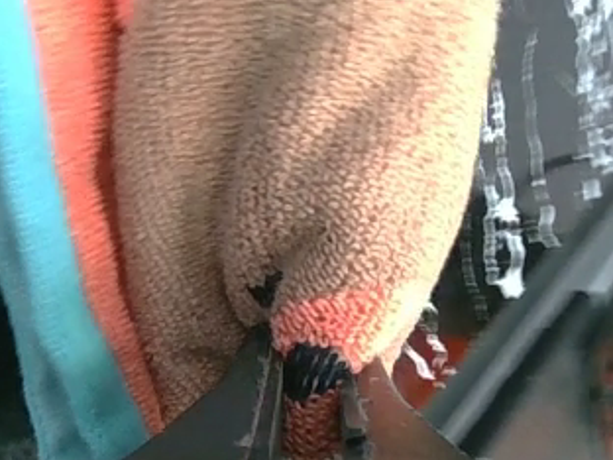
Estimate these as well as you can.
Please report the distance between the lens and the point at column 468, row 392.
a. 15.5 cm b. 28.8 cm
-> b.
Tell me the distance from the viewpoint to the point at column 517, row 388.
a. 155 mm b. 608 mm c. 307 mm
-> c.
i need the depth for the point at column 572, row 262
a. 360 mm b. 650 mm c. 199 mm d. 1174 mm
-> a.
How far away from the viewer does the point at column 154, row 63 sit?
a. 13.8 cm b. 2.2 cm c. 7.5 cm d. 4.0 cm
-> a.
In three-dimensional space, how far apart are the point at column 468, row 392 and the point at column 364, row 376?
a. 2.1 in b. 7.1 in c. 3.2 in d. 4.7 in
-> b.
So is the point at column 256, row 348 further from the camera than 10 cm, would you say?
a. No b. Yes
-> b.
